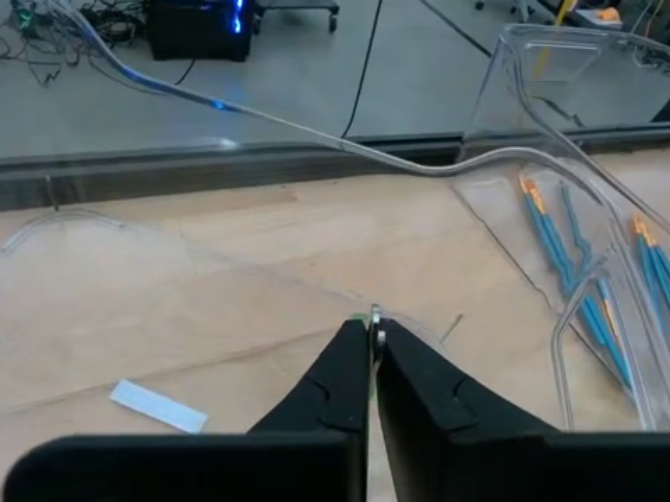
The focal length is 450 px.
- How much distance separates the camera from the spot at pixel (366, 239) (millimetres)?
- 278 millimetres
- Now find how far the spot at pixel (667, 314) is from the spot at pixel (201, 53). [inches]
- 88.2 inches
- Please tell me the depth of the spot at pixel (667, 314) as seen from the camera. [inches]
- 11.4 inches
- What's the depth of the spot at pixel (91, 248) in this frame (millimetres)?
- 225 millimetres
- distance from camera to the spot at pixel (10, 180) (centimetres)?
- 22.6 centimetres
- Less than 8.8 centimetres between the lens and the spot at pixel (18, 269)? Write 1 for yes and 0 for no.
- 0
